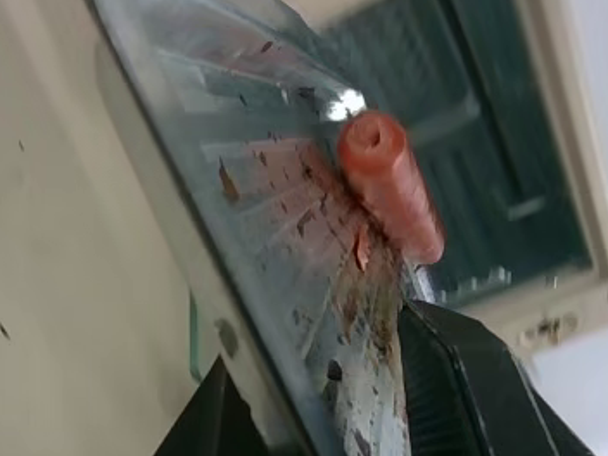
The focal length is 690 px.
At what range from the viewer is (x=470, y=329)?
81 mm

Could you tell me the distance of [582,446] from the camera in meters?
0.065

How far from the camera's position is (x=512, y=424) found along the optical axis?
0.209ft

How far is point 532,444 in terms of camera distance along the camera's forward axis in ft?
0.203

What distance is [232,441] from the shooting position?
6.5cm

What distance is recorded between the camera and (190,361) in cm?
23.7
